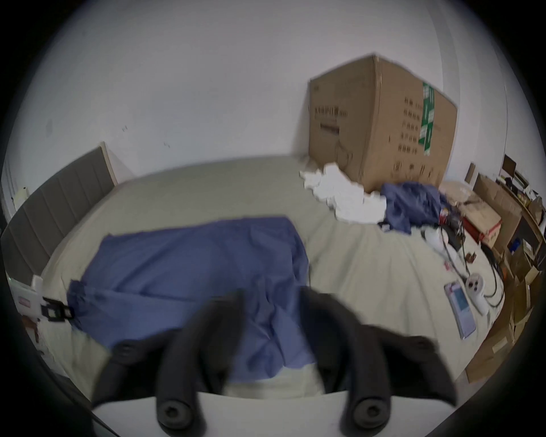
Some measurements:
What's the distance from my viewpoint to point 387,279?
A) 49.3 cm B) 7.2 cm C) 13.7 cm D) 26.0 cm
D
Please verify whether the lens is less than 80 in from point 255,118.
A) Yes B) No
A
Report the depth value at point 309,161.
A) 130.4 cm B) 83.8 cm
B
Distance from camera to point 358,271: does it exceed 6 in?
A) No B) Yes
B
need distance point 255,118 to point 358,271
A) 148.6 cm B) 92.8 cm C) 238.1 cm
B
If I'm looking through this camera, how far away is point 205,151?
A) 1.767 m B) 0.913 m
B
